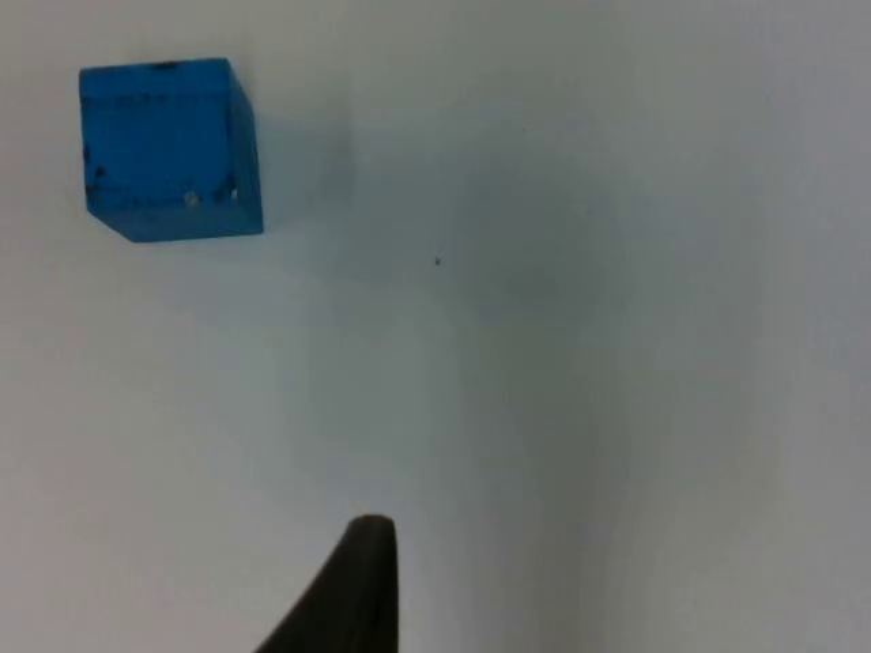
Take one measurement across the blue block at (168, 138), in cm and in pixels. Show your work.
Actual size ≈ 6.5 cm
Endpoints: (163, 63), (176, 239)
Size in pixels = √((176 − 163)² + (239 − 63)²) = 176 px
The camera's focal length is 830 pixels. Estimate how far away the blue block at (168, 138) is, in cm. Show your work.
Depth = focal length × actual size / size in pixels = 830 × 6.5 / 176 = 30.7 cm
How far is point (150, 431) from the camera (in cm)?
31.9
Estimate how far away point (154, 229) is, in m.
0.304
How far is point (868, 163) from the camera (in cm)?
33.7
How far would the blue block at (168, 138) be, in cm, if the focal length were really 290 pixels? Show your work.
Depth = focal length × actual size / size in pixels = 290 × 6.5 / 176 = 10.7 cm
